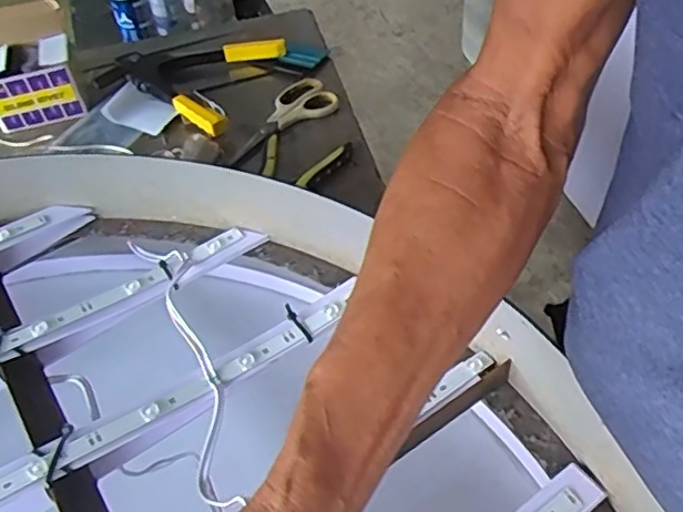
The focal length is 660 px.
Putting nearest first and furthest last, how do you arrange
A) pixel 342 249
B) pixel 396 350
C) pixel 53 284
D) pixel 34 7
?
pixel 396 350 < pixel 342 249 < pixel 53 284 < pixel 34 7

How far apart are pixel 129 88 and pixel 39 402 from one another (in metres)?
0.493

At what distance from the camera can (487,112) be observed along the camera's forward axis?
337 millimetres

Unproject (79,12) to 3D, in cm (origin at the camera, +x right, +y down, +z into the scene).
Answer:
(-57.5, -53.4, 141.8)

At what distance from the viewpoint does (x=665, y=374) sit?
0.291 m

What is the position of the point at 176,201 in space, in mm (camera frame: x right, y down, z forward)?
(-148, -49, 588)

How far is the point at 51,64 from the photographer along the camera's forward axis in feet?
2.675

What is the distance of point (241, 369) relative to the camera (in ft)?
1.598

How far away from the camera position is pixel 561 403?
421 mm

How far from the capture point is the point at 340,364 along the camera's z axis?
0.970ft

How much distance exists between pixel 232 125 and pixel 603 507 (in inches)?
23.34

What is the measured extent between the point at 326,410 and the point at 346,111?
61.4 cm

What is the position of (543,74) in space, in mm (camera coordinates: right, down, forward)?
(97, -87, 315)

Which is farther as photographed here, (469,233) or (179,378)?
(179,378)

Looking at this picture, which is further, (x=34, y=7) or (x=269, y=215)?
(x=34, y=7)

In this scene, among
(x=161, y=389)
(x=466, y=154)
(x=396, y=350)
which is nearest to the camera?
(x=396, y=350)

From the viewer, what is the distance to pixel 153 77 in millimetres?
896

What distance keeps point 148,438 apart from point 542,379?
27.1cm

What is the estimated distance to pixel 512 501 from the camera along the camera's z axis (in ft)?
1.682

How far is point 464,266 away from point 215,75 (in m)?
0.681

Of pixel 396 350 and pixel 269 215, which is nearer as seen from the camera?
pixel 396 350

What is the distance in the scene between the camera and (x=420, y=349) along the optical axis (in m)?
0.307

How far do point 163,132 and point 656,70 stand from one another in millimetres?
667
